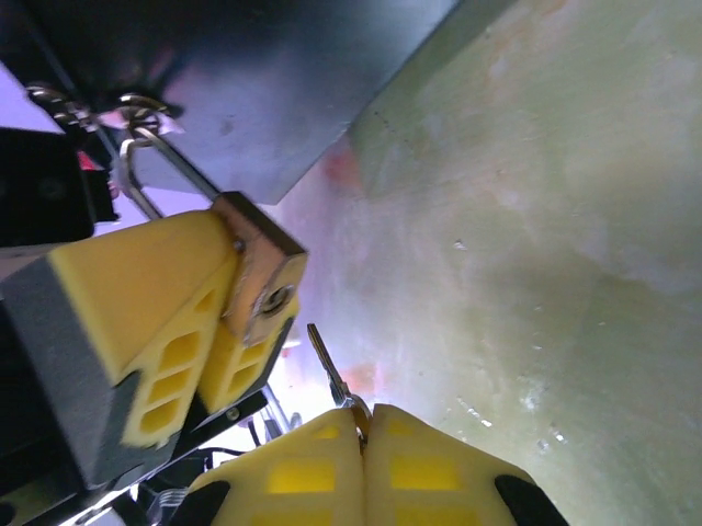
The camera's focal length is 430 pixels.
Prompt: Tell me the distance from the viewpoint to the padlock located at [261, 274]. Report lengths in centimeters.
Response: Estimated at 9.7 cm.

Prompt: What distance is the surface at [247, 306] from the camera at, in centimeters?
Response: 10.0 cm from the camera.

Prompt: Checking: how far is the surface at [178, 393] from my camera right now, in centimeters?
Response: Approximately 10.9 cm.

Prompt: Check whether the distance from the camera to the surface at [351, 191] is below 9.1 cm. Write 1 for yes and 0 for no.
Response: 0

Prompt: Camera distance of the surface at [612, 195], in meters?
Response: That's 0.078 m.

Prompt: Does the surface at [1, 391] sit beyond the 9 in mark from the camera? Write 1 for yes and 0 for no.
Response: 0

